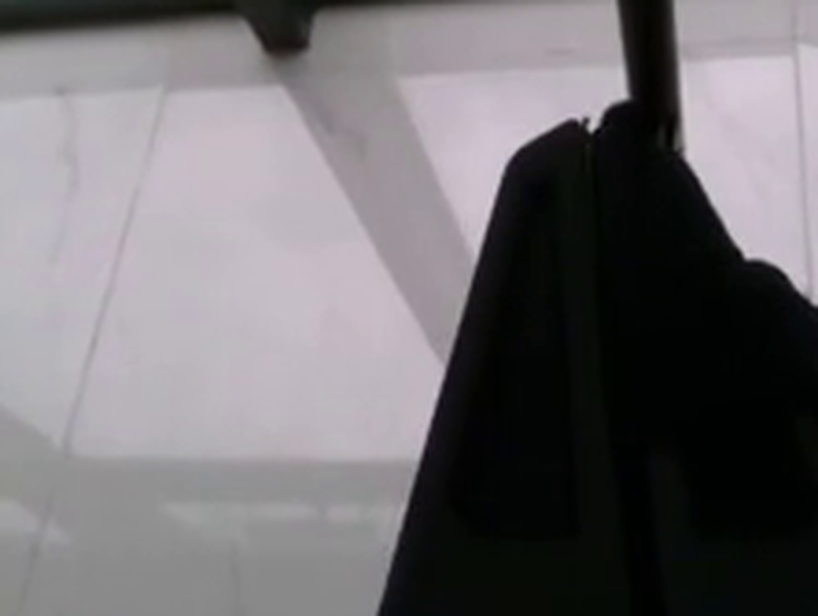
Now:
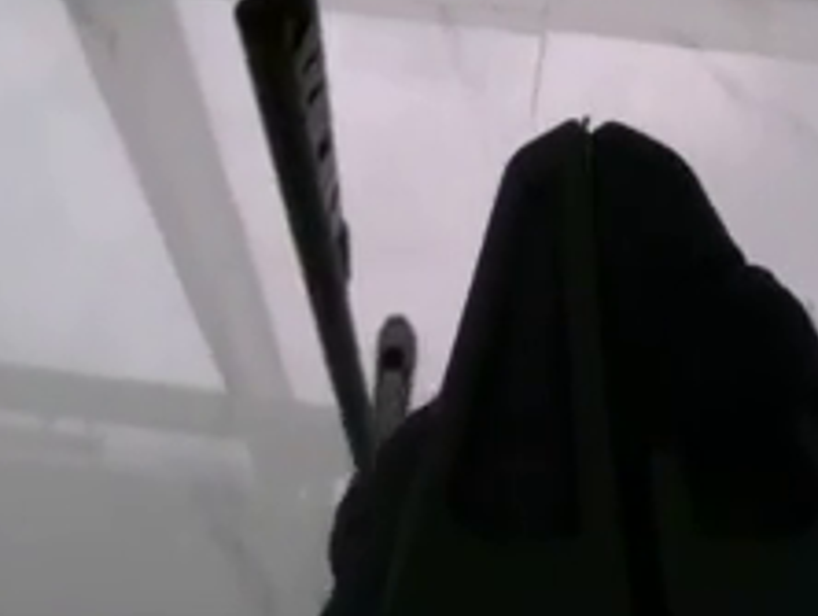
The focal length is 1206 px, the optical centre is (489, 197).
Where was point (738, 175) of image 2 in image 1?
out of view
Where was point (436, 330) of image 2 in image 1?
hidden
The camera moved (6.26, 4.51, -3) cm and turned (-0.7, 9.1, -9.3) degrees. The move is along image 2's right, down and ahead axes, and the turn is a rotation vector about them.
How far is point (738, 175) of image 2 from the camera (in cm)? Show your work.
Same point in image 1: out of view, so can't triangulate
Depth: about 98.6 cm
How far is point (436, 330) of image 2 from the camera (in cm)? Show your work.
Same point in image 1: hidden, so can't triangulate
Depth: about 92.5 cm
